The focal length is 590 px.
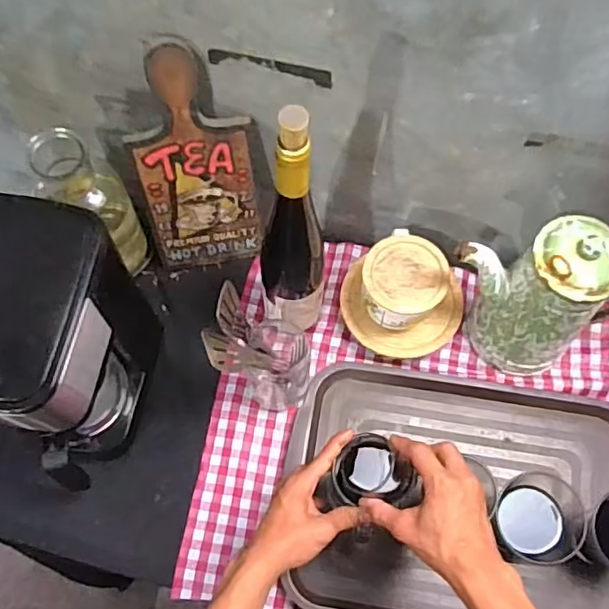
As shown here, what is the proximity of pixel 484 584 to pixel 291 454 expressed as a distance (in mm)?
316

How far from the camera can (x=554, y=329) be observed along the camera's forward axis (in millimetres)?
656

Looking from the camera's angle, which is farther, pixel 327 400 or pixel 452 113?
pixel 327 400

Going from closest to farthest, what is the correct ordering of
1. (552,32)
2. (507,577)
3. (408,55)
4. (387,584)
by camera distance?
(507,577), (552,32), (408,55), (387,584)

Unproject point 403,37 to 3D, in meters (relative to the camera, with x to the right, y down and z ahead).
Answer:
(0.088, -0.231, 0.558)

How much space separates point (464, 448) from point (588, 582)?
0.208m

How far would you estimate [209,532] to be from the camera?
66.8 cm

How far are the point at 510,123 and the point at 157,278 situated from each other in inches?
18.47

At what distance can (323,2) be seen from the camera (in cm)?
54.4

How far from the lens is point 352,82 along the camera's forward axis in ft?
2.008

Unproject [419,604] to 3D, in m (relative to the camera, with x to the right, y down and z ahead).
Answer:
(0.131, 0.339, 0.622)

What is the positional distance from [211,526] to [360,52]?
0.526 meters

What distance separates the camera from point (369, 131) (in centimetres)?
66.3

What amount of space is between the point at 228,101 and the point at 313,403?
355 millimetres

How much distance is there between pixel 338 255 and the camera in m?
0.832

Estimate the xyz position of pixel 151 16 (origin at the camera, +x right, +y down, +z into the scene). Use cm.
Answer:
(-14.2, -26.3, 59.6)

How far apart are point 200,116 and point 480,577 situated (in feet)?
1.748

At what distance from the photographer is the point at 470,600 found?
43.4 centimetres

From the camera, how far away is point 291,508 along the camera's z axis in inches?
20.59

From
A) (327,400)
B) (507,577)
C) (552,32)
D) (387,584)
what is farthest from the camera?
(327,400)

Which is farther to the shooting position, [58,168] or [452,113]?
[58,168]

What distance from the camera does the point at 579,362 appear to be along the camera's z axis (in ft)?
2.478

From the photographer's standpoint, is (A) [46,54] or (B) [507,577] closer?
(B) [507,577]
